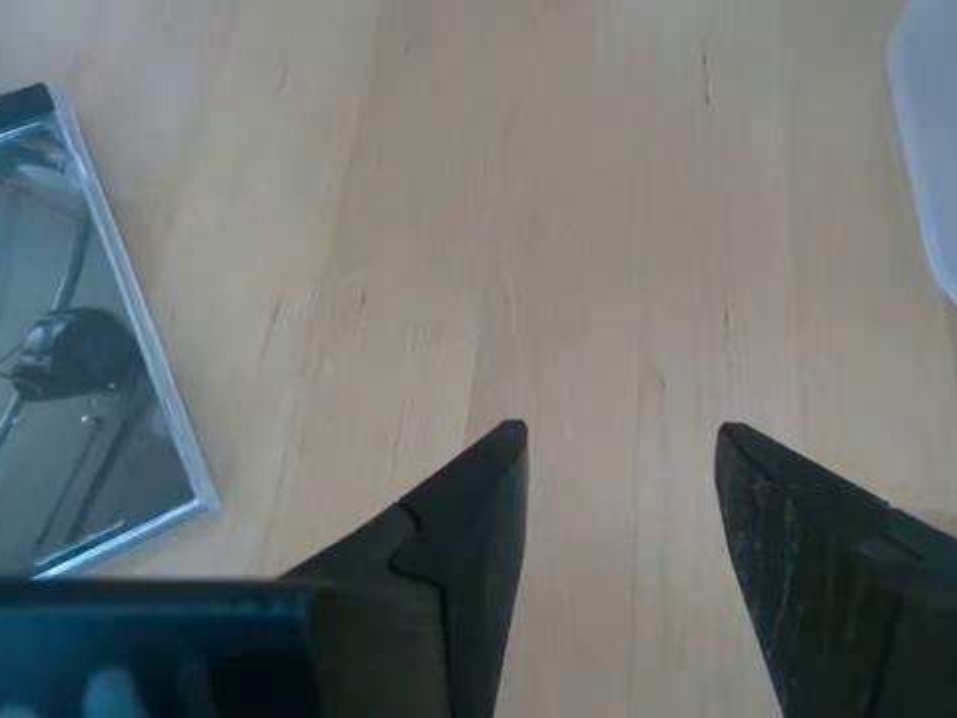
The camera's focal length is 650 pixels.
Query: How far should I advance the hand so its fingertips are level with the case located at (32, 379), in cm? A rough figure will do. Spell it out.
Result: Six centimetres
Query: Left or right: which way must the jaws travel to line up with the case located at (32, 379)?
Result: Left
